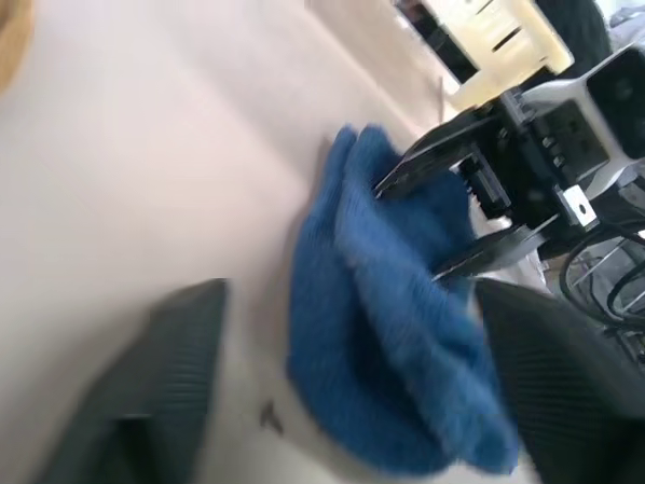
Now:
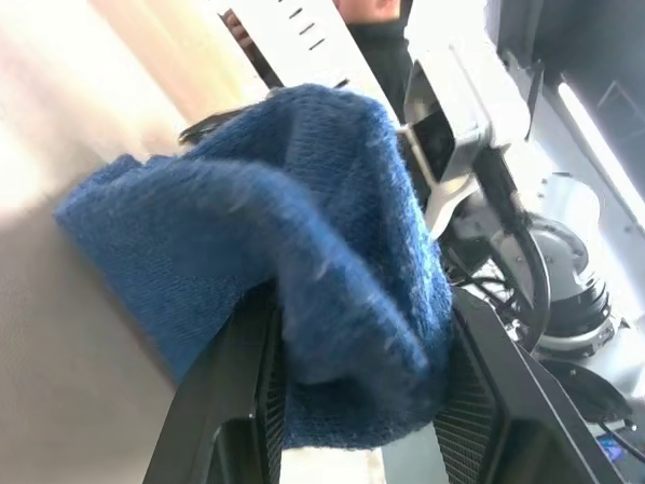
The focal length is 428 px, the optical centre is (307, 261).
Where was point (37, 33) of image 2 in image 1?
[306, 35]
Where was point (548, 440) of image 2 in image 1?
on the gripper
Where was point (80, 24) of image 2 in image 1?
[321, 23]
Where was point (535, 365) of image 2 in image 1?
on the gripper
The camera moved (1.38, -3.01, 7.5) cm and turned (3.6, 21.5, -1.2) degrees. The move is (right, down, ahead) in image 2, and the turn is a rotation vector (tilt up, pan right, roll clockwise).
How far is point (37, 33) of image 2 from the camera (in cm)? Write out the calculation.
Match in image 1: (306, 35)
Lens distortion: small
Corrected for the turn = (306, 35) rotated by (-3.6, -21.5, 1.2) degrees = (145, 52)
Disparity in x = 145 − 37 = 108 px
Pixels from centre = 145 − 307 = -162 px
Depth = (focal length × move right − pixels from centre × move ahead) / disparity = (428 × 1.38 − (-162) × 7.5) / 108 = (590.64 − (-1215)) / 108 = 1805.64 / 108 = 16.7 cm
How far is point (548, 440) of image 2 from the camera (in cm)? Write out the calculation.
Match in image 1: it moves with the camera, so can't triangulate
Estimated depth ≈ 5.6 cm
